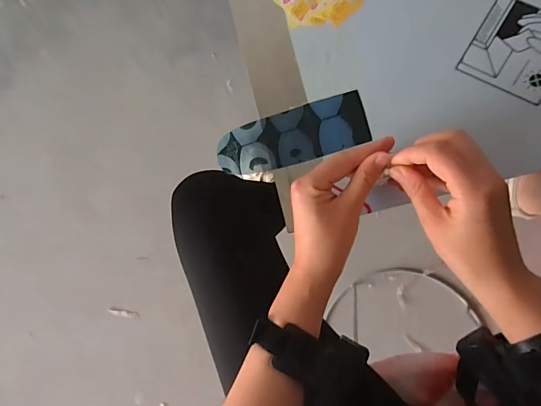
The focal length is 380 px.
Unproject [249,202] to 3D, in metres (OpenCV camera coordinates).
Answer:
(-0.025, -0.002, 0.468)

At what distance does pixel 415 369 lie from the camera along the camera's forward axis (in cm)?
42.6

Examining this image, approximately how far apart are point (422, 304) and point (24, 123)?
110.3 cm

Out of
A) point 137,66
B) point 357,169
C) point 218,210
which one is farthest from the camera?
point 137,66

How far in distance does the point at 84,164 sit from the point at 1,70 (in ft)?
1.208

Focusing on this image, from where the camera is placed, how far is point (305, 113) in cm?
42.0

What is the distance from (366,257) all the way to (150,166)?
0.592 meters

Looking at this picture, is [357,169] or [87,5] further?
[87,5]

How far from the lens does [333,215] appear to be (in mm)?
318

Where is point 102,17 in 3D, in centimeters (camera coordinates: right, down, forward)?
(-44.5, -49.5, 99.1)

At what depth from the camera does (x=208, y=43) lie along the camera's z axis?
0.977m

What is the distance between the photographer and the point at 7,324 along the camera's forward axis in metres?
1.055

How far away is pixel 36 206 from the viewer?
1.045m

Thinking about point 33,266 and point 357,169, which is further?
point 33,266

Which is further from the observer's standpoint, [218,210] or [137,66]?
[137,66]

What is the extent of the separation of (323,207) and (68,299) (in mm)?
911

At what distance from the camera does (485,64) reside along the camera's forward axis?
0.376 metres

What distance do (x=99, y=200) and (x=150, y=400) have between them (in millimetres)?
502

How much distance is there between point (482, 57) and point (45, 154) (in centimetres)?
105.0

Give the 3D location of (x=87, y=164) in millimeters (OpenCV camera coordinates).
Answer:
(-473, -102, 998)

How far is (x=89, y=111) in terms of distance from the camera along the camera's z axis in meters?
0.990

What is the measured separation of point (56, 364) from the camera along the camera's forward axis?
1001 mm

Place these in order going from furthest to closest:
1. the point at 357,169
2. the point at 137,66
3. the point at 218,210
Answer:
the point at 137,66 → the point at 218,210 → the point at 357,169
